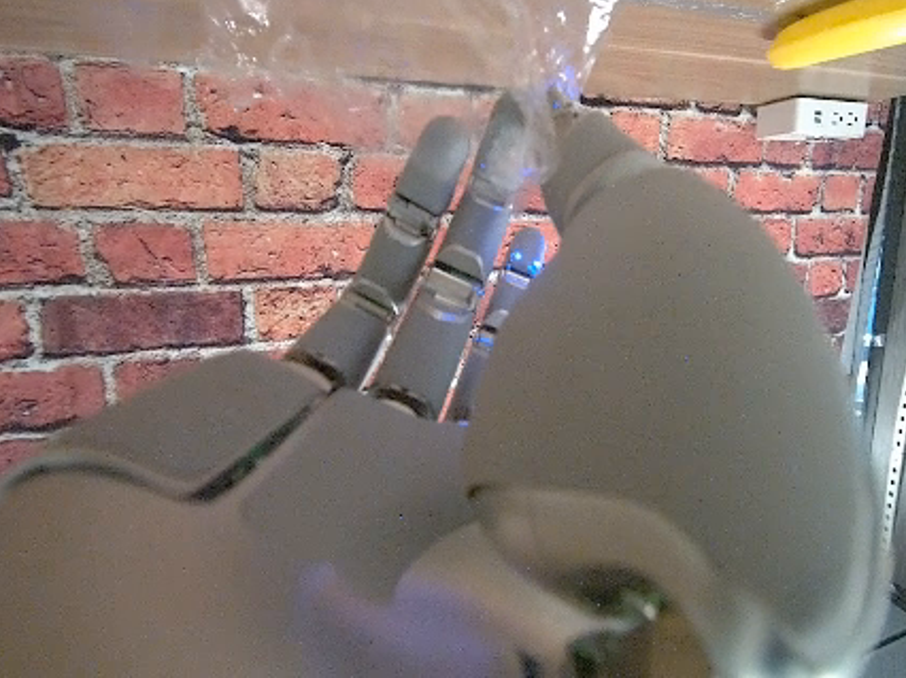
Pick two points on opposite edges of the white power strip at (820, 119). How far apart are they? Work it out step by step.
Real size ~ 14.9 cm
Edges: (758, 119), (864, 119)
Size in pixels = 864 - 758 = 106 px
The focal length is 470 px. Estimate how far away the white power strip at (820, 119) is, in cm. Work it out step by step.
Distance from the camera = focal length * real size / size in pixels = 470 * 14.9 / 106 = 66.1 cm
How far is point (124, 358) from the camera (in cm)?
50.7
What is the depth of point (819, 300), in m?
0.869
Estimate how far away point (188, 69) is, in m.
0.478
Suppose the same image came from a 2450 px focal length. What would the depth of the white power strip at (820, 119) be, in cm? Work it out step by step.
Distance from the camera = focal length * real size / size in pixels = 2450 * 14.9 / 106 = 344.4 cm
